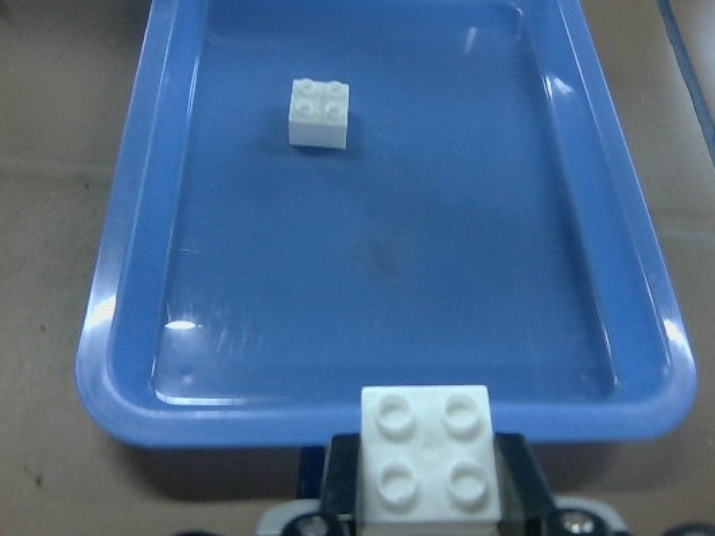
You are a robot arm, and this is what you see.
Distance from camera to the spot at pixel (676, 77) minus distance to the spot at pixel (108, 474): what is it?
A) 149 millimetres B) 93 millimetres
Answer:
A
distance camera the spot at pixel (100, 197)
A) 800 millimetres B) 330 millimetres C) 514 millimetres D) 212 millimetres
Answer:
B
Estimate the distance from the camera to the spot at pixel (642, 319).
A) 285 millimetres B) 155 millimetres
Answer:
A
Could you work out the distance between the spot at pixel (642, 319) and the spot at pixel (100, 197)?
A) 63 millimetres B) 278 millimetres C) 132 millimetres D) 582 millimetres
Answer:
B
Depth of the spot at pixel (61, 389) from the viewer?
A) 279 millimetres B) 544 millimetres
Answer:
A
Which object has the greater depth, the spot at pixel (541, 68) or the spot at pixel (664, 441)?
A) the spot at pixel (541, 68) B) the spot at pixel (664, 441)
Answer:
A
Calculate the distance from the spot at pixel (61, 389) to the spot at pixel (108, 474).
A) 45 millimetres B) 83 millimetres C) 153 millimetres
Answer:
A
